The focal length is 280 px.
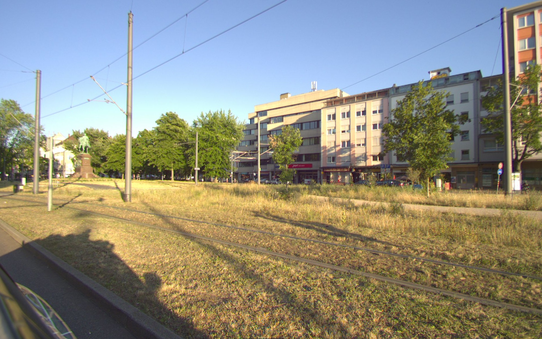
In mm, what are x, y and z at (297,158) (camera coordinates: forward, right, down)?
(17603, 1901, -625)

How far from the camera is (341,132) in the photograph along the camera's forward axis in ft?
192

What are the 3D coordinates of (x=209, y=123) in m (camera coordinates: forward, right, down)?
(59.90, -12.10, -9.39)

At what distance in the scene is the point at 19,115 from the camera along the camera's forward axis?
79.0m

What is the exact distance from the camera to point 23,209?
43.8 ft

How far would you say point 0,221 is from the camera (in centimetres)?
910

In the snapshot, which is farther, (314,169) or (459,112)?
(314,169)

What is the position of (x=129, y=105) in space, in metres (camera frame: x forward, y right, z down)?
(17.14, -8.37, -3.71)

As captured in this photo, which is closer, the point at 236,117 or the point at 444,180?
the point at 444,180

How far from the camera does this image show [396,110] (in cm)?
4289

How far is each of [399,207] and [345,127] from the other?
4860cm

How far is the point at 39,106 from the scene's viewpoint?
26057mm

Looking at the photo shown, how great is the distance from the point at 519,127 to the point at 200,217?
3492 centimetres

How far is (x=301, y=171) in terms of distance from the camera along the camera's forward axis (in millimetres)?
78245

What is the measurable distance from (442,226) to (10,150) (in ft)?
336

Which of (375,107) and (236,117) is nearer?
(375,107)

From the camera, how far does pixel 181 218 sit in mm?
10718

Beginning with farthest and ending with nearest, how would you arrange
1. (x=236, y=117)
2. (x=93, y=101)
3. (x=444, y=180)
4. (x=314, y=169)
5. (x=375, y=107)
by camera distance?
(x=314, y=169)
(x=236, y=117)
(x=375, y=107)
(x=444, y=180)
(x=93, y=101)

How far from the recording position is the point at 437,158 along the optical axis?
16583 mm

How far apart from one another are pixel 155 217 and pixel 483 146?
49.2 m

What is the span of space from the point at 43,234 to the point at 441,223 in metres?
11.6

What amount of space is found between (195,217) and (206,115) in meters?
53.6

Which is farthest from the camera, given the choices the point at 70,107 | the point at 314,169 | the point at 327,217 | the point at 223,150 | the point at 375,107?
the point at 314,169
